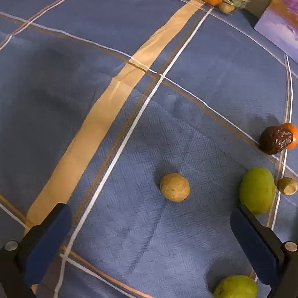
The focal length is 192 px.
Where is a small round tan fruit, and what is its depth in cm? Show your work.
Pixel: (175, 186)
Endpoints: (158, 187), (190, 187)
Apparent size = 190 - 158 = 32 px
Actual size ≈ 2.7 cm
Depth = focal length * actual size / apparent size = 192 * 2.7 / 32 = 16.2 cm
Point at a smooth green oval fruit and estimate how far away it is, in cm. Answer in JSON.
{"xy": [256, 190], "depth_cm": 16.1}
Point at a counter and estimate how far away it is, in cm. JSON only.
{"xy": [52, 104], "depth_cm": 17.8}
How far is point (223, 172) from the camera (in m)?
0.19
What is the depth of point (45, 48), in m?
0.20
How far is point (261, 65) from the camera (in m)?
0.27
